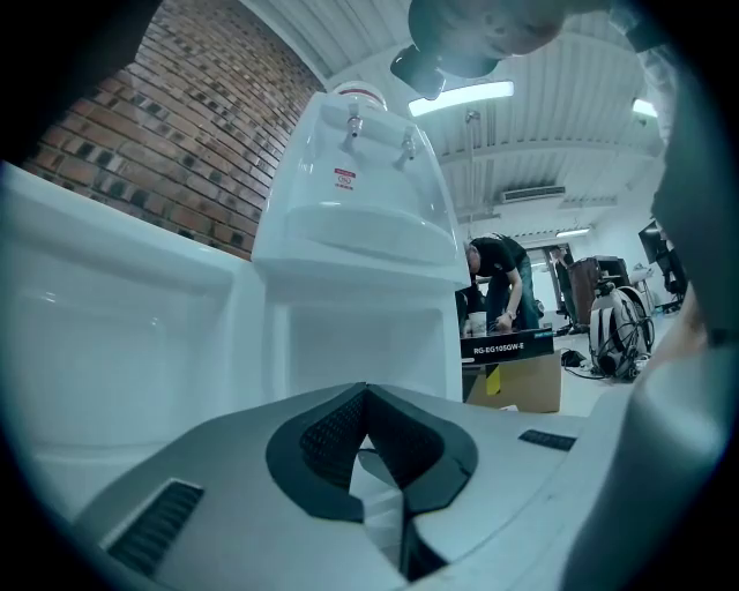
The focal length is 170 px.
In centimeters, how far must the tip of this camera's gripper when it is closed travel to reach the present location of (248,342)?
11.6

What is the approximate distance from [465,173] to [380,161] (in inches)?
129.94

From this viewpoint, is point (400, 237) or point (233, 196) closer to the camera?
point (400, 237)

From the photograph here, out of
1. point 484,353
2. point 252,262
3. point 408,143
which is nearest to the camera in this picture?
point 252,262

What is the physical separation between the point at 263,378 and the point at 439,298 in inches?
10.29

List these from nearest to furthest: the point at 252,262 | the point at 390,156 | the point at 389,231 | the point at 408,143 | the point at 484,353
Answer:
the point at 252,262 → the point at 389,231 → the point at 408,143 → the point at 390,156 → the point at 484,353

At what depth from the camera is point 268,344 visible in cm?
15.1

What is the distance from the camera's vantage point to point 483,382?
1.678 feet

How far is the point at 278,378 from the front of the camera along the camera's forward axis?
0.502ft

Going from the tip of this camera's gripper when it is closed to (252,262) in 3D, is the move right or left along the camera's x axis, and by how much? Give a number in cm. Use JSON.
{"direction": "left", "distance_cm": 11.7}

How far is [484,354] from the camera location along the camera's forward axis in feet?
1.428

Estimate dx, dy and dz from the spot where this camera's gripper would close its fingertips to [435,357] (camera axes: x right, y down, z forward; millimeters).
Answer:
(96, 50, 145)

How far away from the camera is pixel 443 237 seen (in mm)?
203

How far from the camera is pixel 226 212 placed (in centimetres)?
43.6

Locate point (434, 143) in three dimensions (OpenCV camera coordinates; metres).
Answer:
(0.962, -2.195, 2.033)

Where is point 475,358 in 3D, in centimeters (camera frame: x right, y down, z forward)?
(30.7, 19.6, 44.5)

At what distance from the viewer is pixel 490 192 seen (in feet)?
9.195

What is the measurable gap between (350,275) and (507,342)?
0.500 m

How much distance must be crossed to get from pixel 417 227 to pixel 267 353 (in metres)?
0.202

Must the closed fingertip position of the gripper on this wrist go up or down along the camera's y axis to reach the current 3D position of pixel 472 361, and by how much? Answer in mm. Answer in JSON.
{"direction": "down", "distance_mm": 153}

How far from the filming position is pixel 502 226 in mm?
3486

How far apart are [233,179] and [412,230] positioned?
2.186 ft

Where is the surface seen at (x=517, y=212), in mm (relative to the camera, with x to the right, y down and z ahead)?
(3192, -1698, 2899)

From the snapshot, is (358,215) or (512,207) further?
(512,207)

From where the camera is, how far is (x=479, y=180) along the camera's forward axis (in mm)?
2581

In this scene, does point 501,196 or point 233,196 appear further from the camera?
point 501,196
